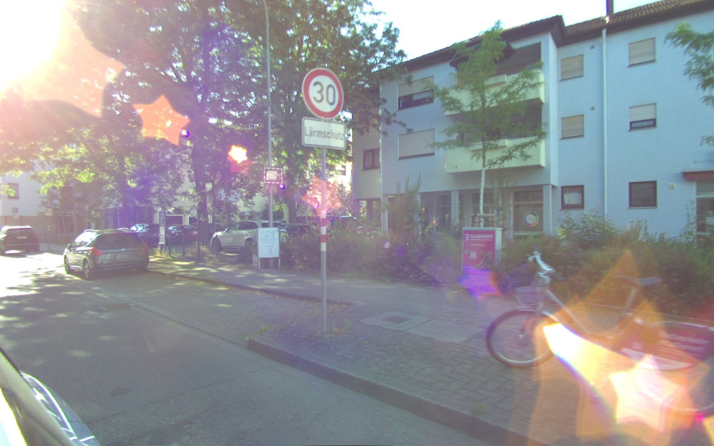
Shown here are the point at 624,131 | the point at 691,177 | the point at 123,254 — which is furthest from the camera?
the point at 624,131

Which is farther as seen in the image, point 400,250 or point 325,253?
point 325,253

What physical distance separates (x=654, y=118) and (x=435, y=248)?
14.1 meters

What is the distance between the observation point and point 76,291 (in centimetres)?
864

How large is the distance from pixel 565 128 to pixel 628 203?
4289 millimetres

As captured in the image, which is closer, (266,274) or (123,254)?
(266,274)

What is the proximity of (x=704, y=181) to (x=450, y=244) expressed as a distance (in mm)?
13259

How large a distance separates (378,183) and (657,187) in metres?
14.7

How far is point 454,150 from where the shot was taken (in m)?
17.8

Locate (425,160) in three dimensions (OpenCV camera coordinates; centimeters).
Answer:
(398, -322, 1985)

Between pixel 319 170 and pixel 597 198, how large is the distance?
15.0 m

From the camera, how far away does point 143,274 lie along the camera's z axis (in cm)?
1135

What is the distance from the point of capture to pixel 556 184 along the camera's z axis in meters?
17.9

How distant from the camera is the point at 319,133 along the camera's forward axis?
14.5 feet

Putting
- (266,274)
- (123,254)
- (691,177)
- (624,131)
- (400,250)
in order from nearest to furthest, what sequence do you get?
(400,250), (266,274), (123,254), (691,177), (624,131)

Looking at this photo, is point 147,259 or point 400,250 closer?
point 400,250

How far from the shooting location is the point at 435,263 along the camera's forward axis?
824cm

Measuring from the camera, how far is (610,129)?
1659 cm

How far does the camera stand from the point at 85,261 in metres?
11.6

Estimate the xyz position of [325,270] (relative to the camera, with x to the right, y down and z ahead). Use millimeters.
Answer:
(-679, 1231, 9738)

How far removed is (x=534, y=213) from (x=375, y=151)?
10.5 meters

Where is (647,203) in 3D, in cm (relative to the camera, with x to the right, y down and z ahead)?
(1268, -78, 1590)

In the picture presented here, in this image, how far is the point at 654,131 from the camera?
15.7m
